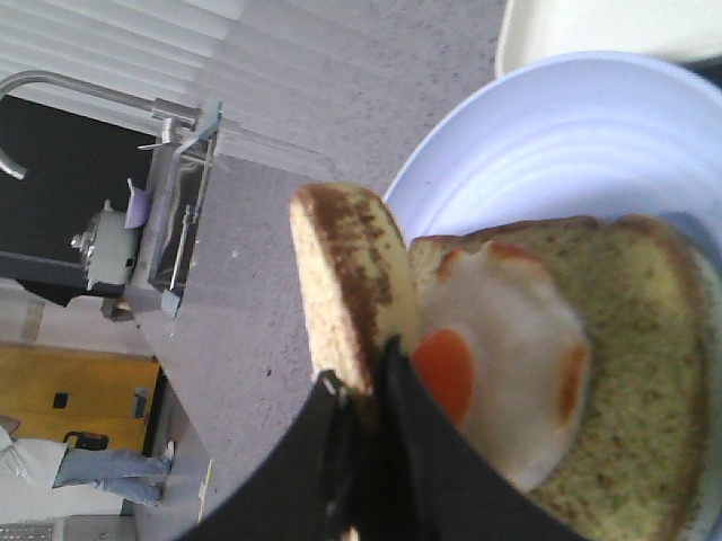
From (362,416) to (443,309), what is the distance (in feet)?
0.378

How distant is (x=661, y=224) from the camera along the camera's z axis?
0.155 m

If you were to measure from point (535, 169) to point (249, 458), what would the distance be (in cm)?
34.4

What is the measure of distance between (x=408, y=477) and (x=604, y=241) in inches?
4.52

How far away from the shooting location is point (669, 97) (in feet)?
0.503

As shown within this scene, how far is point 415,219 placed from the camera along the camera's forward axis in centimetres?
27.2

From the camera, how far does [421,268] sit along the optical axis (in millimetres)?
238

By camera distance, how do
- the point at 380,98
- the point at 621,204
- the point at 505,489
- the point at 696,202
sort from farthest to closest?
the point at 380,98 > the point at 621,204 > the point at 696,202 > the point at 505,489

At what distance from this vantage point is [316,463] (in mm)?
77

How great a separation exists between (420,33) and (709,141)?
23.2 cm

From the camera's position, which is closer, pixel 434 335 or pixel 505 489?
pixel 505 489

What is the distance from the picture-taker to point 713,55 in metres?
0.163

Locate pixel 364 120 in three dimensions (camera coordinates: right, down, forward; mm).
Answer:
(5, -96, 390)

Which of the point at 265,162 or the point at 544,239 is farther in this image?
the point at 265,162

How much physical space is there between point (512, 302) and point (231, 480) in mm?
387

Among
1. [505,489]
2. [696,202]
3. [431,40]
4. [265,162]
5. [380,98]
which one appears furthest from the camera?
[265,162]

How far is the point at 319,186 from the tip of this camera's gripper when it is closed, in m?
0.050

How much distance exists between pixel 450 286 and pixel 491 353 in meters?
0.035

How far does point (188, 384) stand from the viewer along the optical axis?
0.713 m

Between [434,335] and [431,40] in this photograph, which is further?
[431,40]

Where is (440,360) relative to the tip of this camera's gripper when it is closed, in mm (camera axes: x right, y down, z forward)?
(26, 4, 77)

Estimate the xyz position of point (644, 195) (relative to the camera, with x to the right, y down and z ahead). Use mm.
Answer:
(92, -20, 180)

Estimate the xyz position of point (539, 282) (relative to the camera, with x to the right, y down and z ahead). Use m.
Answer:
(0.056, 0.008, 0.170)

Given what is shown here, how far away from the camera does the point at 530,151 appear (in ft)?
0.729

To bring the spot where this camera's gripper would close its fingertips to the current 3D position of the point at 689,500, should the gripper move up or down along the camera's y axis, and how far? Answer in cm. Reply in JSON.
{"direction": "down", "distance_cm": 2.5}

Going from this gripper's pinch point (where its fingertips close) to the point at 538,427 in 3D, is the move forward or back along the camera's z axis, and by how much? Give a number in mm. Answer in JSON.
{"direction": "forward", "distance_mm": 42}

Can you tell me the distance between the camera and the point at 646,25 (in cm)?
19.3
